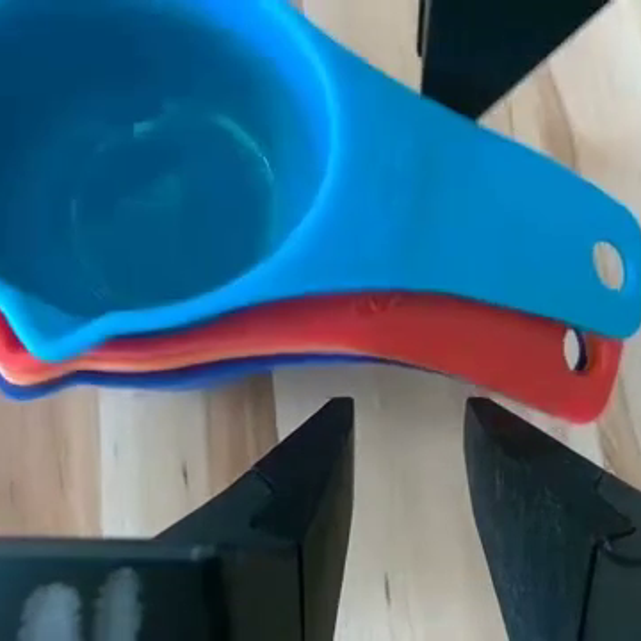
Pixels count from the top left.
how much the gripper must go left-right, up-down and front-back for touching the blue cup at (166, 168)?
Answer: Left 5.1 cm, up 4.5 cm and forward 2.5 cm
